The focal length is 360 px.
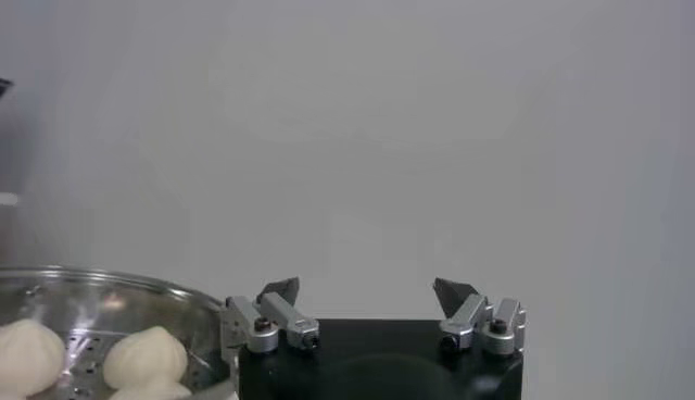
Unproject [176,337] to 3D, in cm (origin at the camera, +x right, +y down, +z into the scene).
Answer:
(-20.9, 16.2, 42.1)

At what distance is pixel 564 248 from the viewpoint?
0.443 metres

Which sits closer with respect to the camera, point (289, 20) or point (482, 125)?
point (482, 125)

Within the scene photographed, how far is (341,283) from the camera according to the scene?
571 mm

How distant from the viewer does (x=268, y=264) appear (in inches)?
24.96

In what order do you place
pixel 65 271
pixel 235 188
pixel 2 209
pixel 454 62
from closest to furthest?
pixel 65 271, pixel 454 62, pixel 235 188, pixel 2 209

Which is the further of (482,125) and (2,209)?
(2,209)

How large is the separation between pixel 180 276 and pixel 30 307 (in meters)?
0.325

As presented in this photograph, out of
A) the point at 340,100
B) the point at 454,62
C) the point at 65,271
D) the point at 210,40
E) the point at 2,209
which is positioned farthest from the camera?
the point at 2,209

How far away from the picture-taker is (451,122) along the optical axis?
0.542 metres

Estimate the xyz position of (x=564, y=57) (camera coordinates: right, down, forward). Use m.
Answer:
(0.299, -0.203, 0.495)

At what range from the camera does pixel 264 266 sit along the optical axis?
0.638 m

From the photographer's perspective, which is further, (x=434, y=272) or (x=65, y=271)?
(x=434, y=272)

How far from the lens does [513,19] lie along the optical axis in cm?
53.5

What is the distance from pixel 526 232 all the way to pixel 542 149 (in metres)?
0.114

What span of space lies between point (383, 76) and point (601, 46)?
1.023 ft

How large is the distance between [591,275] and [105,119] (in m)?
1.080

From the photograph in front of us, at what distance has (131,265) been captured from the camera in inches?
30.55

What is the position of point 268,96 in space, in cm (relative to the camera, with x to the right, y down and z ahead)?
(-16.4, -20.8, 70.3)

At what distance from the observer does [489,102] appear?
0.525m

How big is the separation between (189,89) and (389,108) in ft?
1.601

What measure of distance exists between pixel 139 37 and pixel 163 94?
0.211 m

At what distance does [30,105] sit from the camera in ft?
3.340
